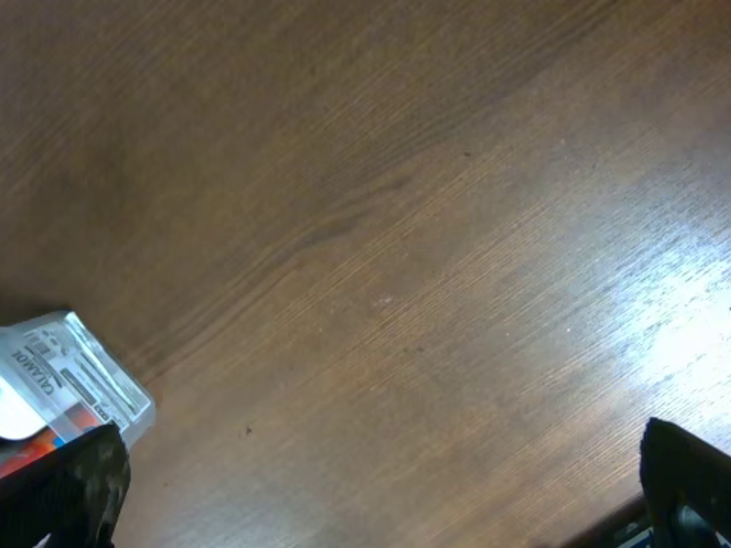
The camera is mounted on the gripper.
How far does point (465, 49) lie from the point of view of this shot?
Looks like 33.6 cm.

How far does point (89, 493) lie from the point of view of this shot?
Looks like 7.5 cm.

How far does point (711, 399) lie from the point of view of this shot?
Looks like 37.7 cm.

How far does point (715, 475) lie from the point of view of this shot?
Looks like 7.1 cm.

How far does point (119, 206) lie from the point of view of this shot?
Looks like 36.5 cm.

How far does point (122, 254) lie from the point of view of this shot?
Looks like 37.2 cm.

